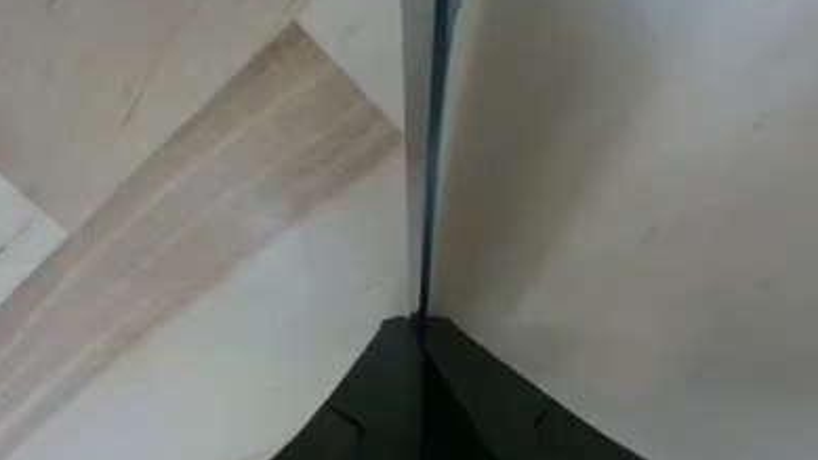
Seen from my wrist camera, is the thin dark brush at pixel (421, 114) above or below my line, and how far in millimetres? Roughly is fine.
Up: 39 mm.

